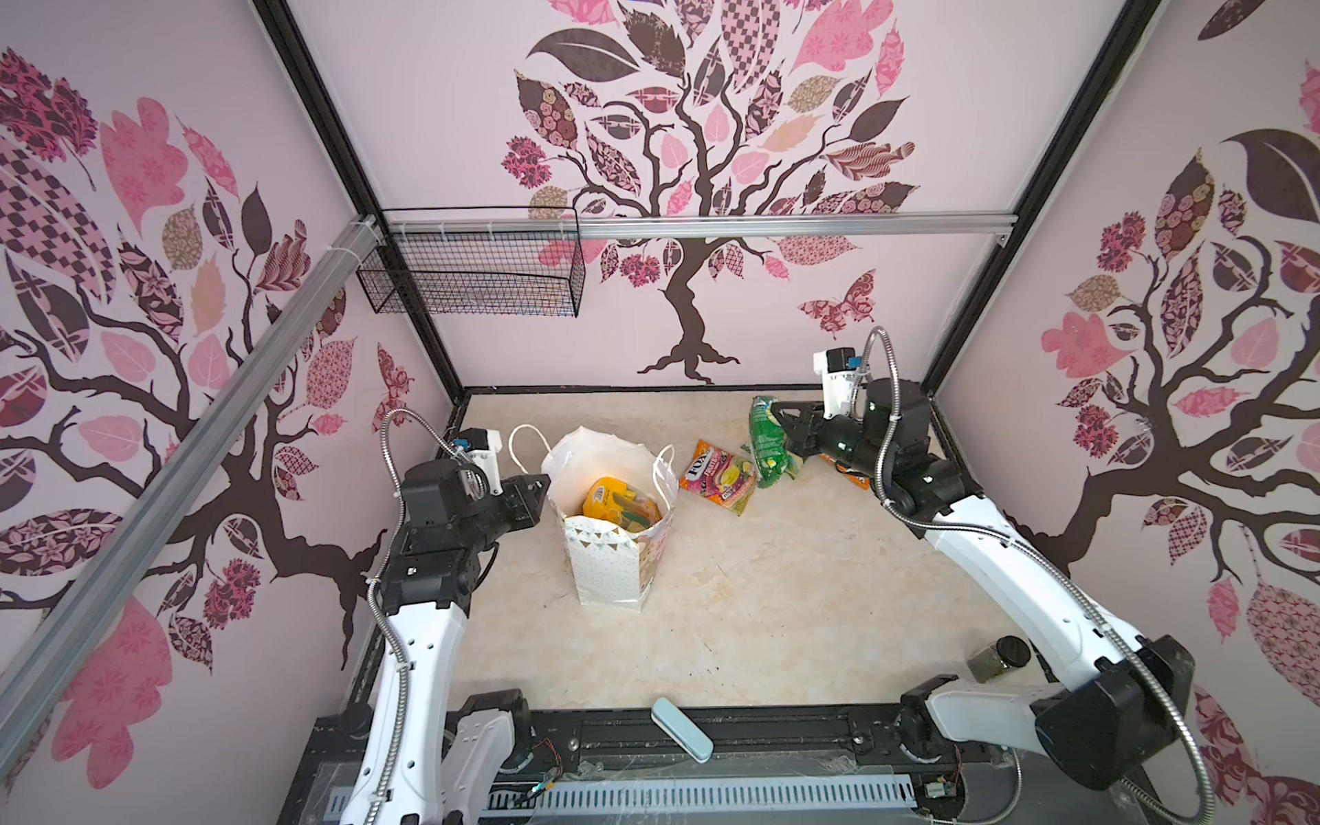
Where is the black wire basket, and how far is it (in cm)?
(529, 259), 96.8 cm
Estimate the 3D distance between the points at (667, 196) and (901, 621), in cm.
87.5
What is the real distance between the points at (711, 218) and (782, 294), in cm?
24.0
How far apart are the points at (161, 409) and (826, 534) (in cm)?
99.5
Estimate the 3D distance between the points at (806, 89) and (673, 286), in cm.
41.9
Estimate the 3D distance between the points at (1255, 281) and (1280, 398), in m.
0.14
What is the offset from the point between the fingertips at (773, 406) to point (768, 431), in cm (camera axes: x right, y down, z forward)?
-0.7, 3.7, 0.2
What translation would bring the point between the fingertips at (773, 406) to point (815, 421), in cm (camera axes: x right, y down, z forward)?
3.6, 2.4, -9.8
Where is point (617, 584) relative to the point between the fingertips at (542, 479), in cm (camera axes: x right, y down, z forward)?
10.8, 17.2, 4.5
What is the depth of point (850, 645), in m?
0.85
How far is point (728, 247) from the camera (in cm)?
100.7
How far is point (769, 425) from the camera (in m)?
0.74
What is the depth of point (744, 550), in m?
0.96
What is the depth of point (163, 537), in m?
0.52
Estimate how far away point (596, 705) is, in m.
0.79
